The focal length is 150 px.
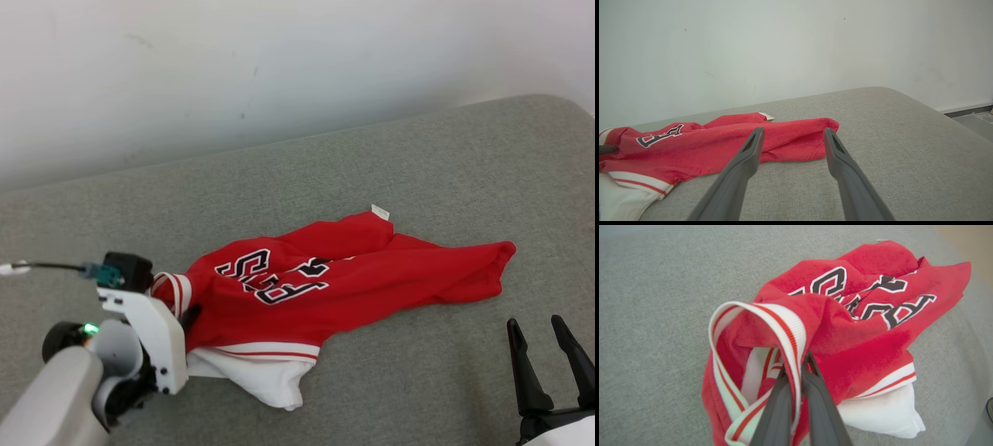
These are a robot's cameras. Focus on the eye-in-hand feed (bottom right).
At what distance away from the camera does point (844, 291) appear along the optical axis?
15.2 centimetres

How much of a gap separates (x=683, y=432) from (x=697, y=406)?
0.061ft

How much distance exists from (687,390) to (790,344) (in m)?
0.09

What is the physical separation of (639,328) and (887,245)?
292 mm

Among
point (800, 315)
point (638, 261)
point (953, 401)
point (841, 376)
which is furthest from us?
point (953, 401)

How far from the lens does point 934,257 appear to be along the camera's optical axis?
0.32 m

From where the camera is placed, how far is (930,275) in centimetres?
16.6

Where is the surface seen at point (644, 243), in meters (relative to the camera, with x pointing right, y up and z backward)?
(-0.176, 0.113, -0.160)

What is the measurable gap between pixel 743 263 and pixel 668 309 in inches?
3.56

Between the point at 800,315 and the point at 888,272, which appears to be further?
the point at 888,272

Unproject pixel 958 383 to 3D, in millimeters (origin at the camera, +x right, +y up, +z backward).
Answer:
(216, -57, -190)

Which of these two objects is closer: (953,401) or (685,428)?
(685,428)

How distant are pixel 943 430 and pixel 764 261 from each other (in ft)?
0.94

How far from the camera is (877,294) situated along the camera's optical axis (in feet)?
0.49

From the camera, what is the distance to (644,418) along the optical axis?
9.9cm

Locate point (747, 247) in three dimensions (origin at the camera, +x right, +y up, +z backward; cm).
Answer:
(-6.1, 11.8, -18.4)

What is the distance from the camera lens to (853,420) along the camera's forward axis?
115mm

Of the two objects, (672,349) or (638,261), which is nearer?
(672,349)

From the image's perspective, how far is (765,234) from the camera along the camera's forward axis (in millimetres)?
202

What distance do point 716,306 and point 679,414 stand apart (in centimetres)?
9.4

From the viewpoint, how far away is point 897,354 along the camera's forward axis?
133 mm

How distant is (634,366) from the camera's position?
109 millimetres

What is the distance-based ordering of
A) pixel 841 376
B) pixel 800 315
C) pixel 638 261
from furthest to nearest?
pixel 638 261
pixel 841 376
pixel 800 315
